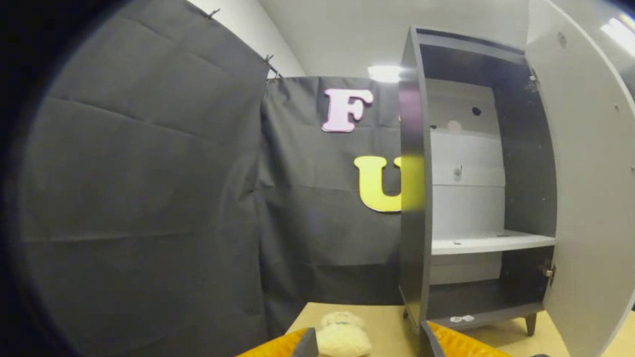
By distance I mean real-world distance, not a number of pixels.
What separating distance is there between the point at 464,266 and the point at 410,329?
0.982 feet

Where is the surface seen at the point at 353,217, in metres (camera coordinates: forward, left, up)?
(1.059, -0.163, -0.204)

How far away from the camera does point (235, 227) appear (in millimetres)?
963

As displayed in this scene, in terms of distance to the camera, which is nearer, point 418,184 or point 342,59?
point 418,184

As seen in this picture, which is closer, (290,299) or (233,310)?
(233,310)

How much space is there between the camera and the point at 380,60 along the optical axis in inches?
108.12

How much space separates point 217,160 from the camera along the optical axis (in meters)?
0.936

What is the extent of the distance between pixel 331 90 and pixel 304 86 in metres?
0.175

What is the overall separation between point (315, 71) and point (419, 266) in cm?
340.8

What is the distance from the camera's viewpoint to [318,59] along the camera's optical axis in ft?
9.333

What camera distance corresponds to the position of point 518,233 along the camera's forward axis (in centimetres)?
48.7

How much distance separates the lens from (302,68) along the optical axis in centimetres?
294.9

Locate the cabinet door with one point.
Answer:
[598, 186]

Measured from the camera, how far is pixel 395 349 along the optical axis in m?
0.449

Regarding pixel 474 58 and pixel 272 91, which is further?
pixel 272 91

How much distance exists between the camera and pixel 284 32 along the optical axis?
2.234m

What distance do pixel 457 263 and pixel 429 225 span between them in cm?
35.8

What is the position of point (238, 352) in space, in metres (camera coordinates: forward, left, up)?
(0.720, 0.402, -0.826)
